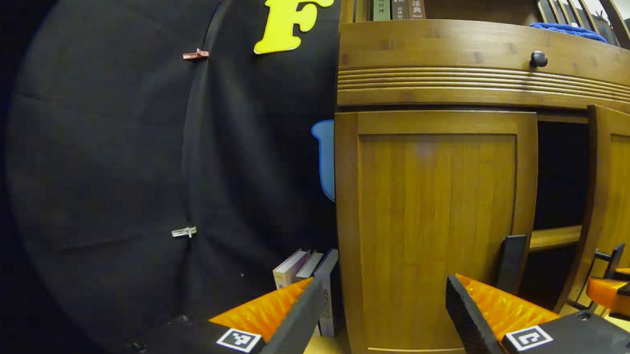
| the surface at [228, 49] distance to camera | 0.850 m |
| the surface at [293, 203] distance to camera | 0.852 m |
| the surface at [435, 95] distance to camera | 0.283 m |
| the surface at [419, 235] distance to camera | 0.319 m |
